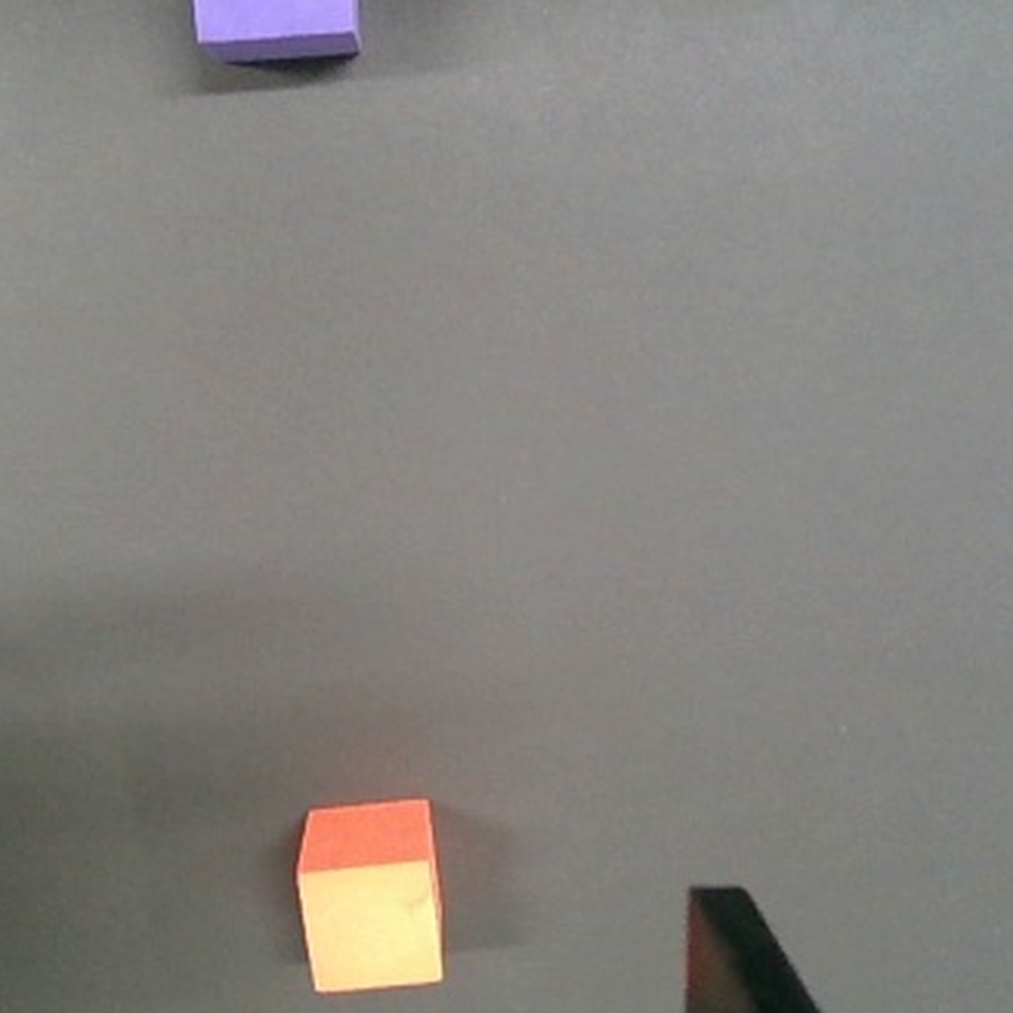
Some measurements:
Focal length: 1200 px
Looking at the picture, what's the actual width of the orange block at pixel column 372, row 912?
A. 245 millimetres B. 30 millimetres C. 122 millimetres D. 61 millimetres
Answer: D.
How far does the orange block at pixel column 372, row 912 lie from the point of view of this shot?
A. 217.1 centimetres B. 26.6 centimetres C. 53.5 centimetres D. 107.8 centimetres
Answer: C.
